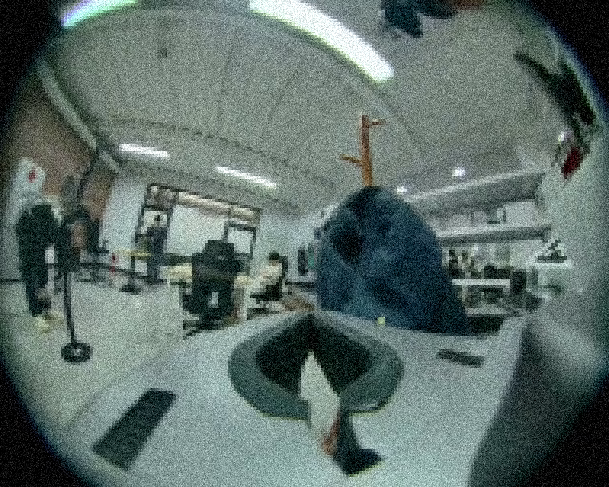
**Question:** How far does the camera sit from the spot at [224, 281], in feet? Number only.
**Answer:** 4.4

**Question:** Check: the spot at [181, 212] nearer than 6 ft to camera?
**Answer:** nope

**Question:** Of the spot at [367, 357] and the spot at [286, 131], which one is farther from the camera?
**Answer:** spot at [286, 131]

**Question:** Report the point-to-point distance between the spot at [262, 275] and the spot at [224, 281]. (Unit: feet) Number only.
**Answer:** 3.4

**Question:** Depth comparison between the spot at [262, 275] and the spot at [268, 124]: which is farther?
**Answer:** spot at [262, 275]

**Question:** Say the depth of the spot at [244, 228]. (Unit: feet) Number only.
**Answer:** 13.3

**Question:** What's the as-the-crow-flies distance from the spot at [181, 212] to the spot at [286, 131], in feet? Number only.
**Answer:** 11.6

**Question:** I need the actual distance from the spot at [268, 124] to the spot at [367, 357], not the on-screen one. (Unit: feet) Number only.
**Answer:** 8.1

